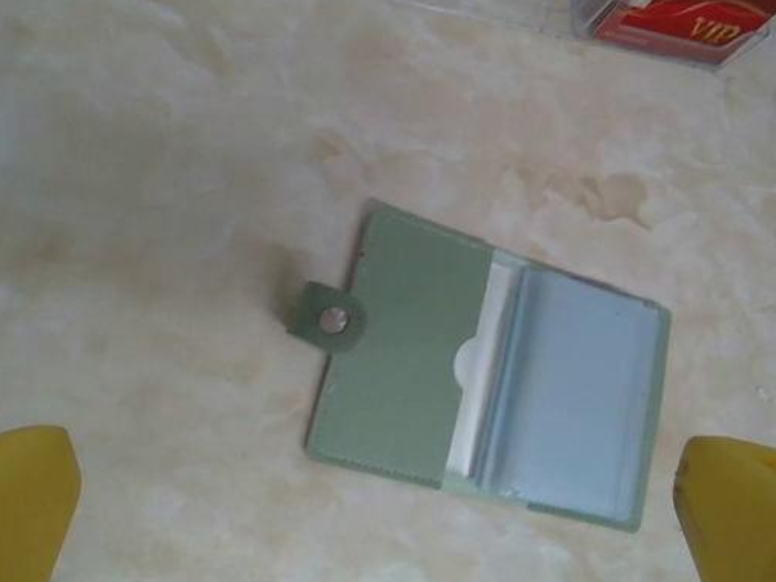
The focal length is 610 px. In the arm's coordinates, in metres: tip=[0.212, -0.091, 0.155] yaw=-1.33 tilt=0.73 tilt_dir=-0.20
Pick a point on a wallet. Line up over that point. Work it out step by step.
Wallet: pixel (497, 375)
Where the gripper would land: (239, 401)
Offset right in the image ≈ 0.106 m
Offset up in the image ≈ 0.009 m
Image right, in the arm's axes = (cos(yaw), sin(yaw)) = (cos(-1.33), sin(-1.33)) = (0.238, -0.971)
Image up, in the arm's axes = (-sin(yaw), cos(yaw)) = (0.971, 0.238)
Move = offset right · image right + offset up · image up = 0.106 · (0.238, -0.971) + 0.009 · (0.971, 0.238) = (0.034, -0.101) m
Goal = tip + move = (0.212, -0.091) + (0.034, -0.101) = (0.246, -0.192) m
Length of the move = √(0.034² + (-0.101)²) = 0.107 m
Lined up before moving (within 0.02 m)? 0.107 ≥ 0.02, so no
